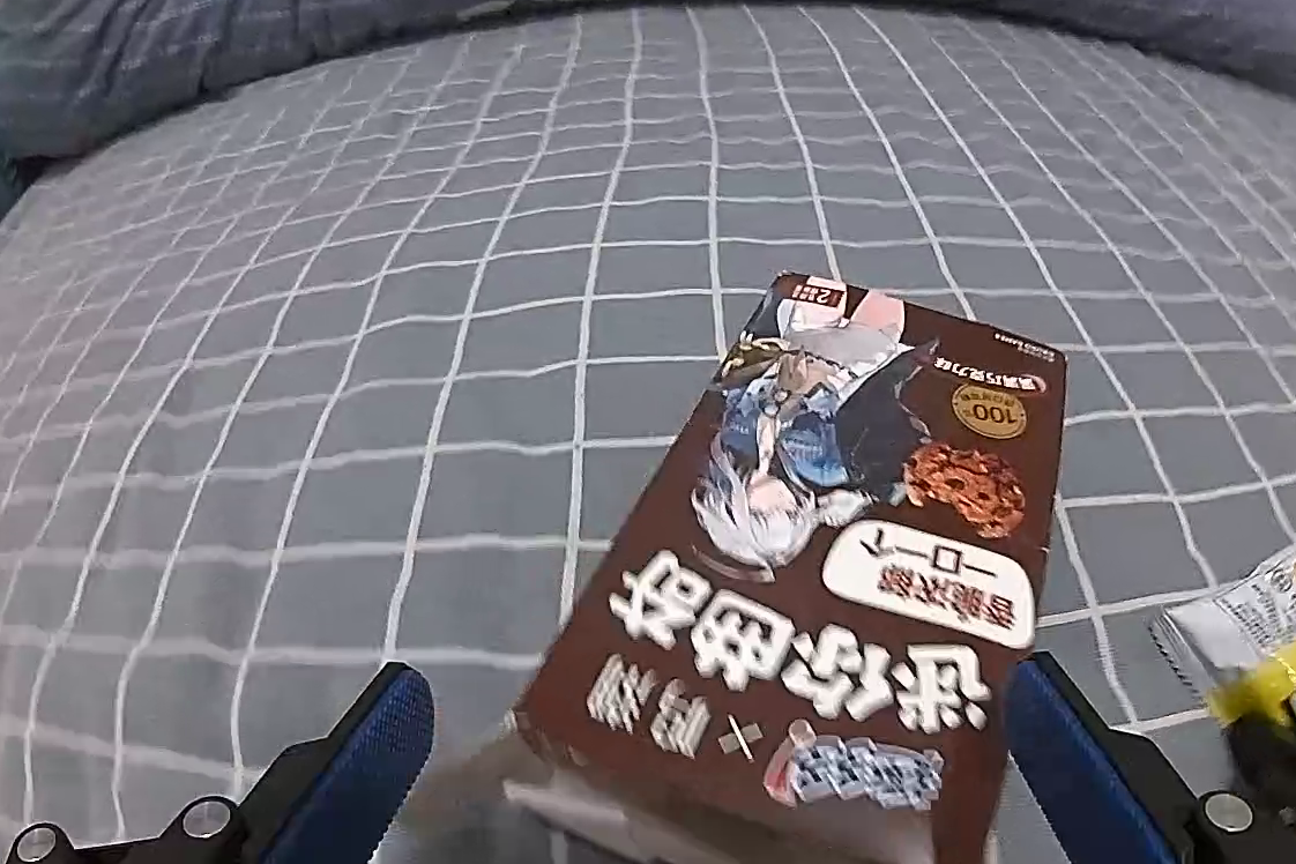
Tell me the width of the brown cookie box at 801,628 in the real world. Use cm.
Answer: 8.5cm
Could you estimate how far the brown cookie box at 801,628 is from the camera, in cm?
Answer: 12.9cm
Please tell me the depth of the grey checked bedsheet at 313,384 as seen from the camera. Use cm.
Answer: 24.4cm
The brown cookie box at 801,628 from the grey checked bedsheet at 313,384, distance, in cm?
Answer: 21.7cm
